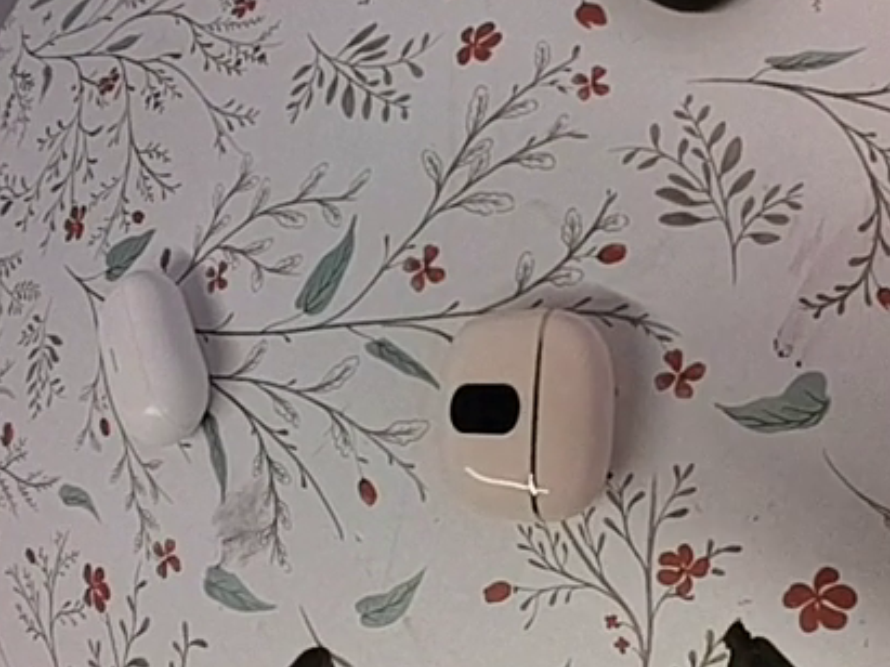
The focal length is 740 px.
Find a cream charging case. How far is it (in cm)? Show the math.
Location: (529, 373)
Opposite edges: (527, 312), (527, 518)
Apparent size = 518 − 312 = 206 px
Physical size ≈ 5.0 cm
Distance = focal length × physical size ÷ apparent size = 740 × 5.0 ÷ 206 = 18.0 cm
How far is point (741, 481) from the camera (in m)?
0.174
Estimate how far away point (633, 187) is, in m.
0.205
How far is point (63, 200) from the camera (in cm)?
30.7
